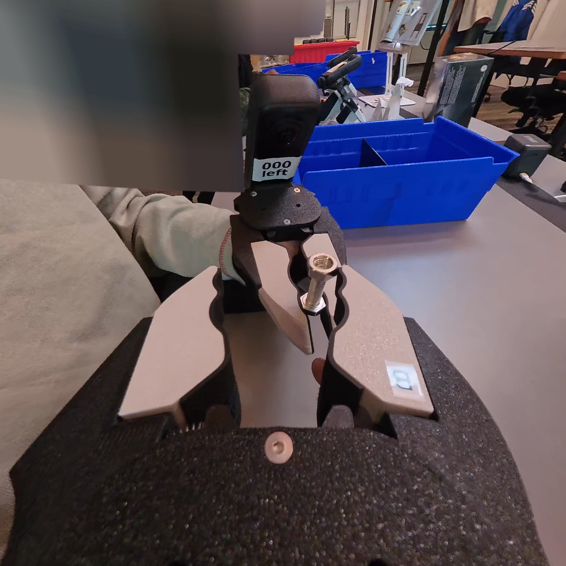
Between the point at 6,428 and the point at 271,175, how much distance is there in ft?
0.827

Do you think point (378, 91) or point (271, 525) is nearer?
point (271, 525)

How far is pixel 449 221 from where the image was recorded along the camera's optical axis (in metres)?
0.393

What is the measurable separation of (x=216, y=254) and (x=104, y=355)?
5.61 inches

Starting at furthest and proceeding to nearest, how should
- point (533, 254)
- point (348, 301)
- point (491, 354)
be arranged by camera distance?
point (533, 254)
point (491, 354)
point (348, 301)

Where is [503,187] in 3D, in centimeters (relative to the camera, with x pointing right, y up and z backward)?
(42.1, 18.2, -45.5)

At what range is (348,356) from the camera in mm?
75

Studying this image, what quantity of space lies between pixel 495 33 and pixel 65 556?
16.934 ft

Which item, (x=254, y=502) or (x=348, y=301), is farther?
(x=348, y=301)

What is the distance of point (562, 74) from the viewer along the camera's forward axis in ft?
4.523

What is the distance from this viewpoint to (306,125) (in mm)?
159

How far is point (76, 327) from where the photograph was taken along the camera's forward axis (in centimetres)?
20.3

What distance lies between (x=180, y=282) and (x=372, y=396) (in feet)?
0.955

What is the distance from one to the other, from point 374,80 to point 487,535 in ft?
5.360

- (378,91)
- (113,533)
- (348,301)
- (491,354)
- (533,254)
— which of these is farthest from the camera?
(378,91)

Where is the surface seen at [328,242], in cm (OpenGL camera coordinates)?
(3.7, 3.3, -19.5)

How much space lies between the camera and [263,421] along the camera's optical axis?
0.681 feet

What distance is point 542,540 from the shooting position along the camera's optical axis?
15.1 cm

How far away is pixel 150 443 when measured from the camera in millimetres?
54

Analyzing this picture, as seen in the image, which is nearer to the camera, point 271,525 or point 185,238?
point 271,525

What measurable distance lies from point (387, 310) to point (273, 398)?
16.6 centimetres

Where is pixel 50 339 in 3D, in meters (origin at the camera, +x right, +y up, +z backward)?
(-0.179, -0.043, -0.183)

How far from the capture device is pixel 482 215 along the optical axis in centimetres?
39.8
